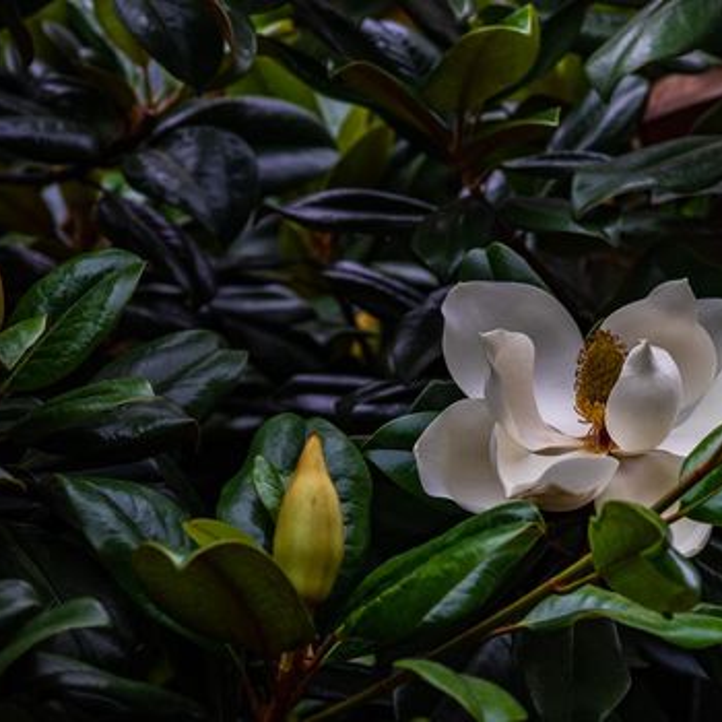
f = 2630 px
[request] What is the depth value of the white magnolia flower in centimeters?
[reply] Roughly 138 cm from the viewpoint.
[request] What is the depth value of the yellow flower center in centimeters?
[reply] Roughly 136 cm from the viewpoint.
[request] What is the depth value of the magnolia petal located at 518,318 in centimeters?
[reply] Roughly 138 cm from the viewpoint.
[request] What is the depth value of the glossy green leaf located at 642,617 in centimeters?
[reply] Roughly 116 cm from the viewpoint.
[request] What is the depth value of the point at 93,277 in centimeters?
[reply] Roughly 136 cm from the viewpoint.
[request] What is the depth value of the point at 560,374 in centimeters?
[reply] Roughly 140 cm from the viewpoint.
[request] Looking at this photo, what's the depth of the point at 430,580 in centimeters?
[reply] I'd estimate 120 cm.
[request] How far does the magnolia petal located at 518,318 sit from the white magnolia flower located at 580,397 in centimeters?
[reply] About 5 cm.
